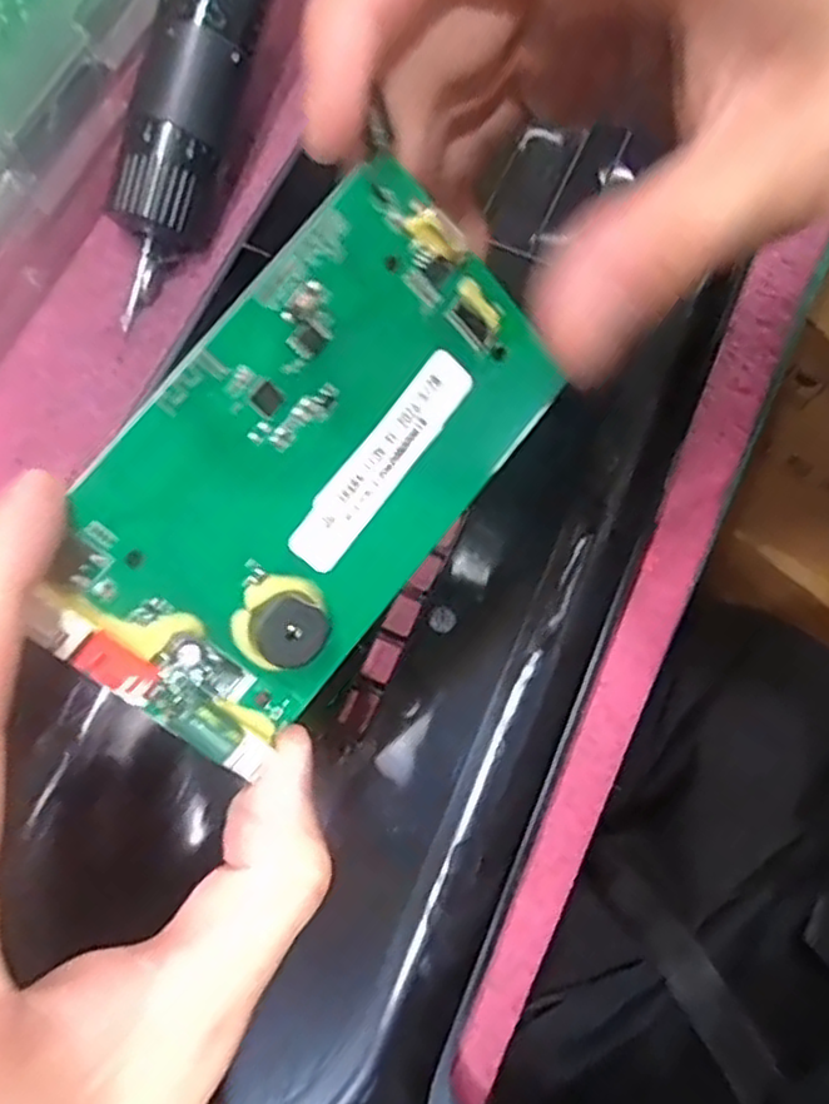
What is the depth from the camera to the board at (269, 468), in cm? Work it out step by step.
Edges: (456, 228), (89, 680)
True size parallel to the image plane: about 11.0 cm
Size in the image = sqrt((456 - 89)^2 + (680 - 228)^2) = 582 px
Focal length: about 840 px
Distance from the camera = focal length * true size / size in the image = 840 * 11.0 / 582 = 15.9 cm
